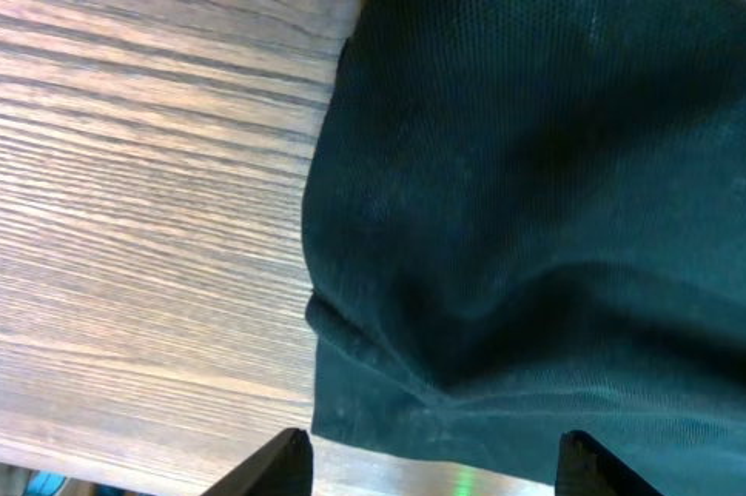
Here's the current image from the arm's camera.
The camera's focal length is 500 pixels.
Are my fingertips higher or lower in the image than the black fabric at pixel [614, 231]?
Lower.
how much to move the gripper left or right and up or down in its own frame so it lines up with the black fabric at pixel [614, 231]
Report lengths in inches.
Right: 1.6 inches / up: 1.3 inches.
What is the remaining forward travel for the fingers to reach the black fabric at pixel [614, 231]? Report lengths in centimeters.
3.2 centimeters.
